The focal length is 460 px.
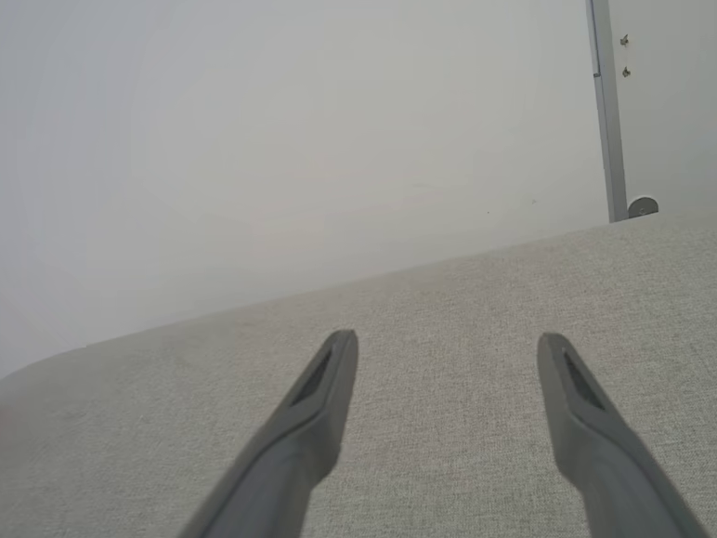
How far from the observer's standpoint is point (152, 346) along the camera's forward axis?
0.515 m

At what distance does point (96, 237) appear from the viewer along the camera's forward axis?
75.8 centimetres

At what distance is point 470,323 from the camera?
0.315 meters

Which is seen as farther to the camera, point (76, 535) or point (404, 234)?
point (404, 234)

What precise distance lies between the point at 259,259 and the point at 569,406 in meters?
0.672

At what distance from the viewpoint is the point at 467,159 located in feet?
1.933

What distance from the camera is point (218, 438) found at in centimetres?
32.0

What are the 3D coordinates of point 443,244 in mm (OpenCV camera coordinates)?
(121, -34, 654)

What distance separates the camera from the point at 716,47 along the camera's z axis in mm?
484

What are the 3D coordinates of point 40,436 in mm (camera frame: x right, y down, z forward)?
(-266, 141, 431)

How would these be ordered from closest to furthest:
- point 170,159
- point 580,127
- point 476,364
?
1. point 476,364
2. point 580,127
3. point 170,159

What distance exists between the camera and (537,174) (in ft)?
1.896

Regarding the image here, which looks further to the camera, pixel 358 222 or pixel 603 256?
pixel 358 222

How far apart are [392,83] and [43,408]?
0.500 m

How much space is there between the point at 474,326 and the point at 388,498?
0.128 m

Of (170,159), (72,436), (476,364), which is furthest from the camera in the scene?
(170,159)

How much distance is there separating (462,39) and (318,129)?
21.1 centimetres

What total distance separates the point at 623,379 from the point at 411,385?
0.123 m

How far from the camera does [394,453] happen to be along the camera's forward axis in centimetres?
24.7

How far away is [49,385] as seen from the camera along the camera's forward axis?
1.783 feet

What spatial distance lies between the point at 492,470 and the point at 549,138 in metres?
0.465

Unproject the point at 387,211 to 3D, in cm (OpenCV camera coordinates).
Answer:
(4.1, -8.0, 64.6)

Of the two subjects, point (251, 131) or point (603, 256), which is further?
point (251, 131)
